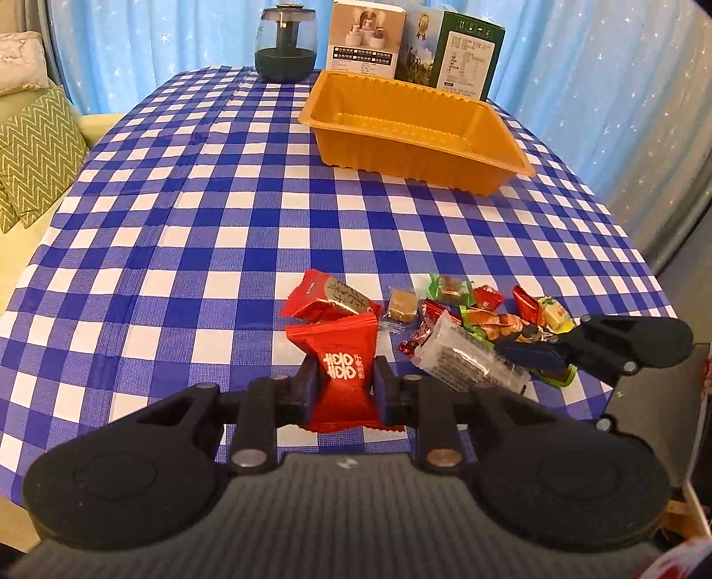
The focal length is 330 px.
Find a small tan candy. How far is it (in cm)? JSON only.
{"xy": [402, 305], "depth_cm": 24.4}
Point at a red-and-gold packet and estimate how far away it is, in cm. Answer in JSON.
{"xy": [332, 300], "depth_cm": 20.9}
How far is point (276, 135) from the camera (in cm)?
40.9
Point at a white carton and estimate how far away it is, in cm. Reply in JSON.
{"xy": [366, 38], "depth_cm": 48.6}
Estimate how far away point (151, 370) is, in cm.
19.3
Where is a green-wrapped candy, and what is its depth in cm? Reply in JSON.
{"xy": [448, 287], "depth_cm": 25.8}
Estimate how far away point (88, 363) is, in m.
0.184
